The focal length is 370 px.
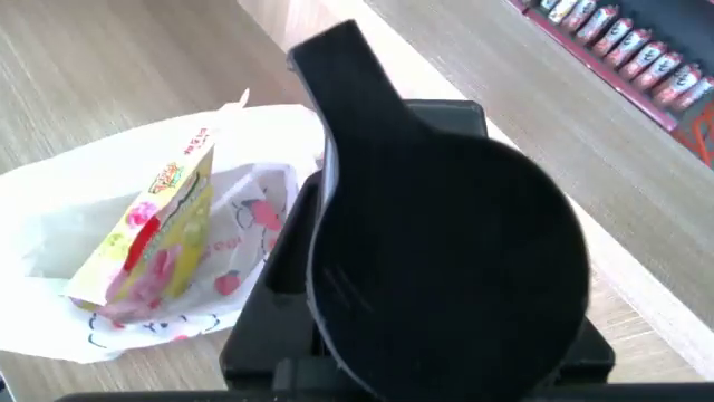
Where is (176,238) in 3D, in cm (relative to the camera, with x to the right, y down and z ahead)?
(-15.7, 3.5, 32.0)

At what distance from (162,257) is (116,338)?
0.233ft

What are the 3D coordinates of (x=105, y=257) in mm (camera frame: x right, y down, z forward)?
(-165, 38, 238)

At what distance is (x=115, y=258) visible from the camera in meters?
0.24

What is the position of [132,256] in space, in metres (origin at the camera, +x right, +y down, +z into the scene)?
(-0.157, 0.040, 0.255)

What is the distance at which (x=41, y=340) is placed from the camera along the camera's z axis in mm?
241

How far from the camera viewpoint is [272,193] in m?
0.40

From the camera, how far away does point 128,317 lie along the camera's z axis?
0.28 m

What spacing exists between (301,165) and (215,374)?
0.704ft

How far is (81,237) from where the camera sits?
32.1cm

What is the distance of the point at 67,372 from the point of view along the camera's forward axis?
0.30 m

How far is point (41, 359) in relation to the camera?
29.5cm

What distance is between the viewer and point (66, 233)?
1.037 feet

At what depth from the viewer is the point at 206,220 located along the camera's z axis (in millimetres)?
365

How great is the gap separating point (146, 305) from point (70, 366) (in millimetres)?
73
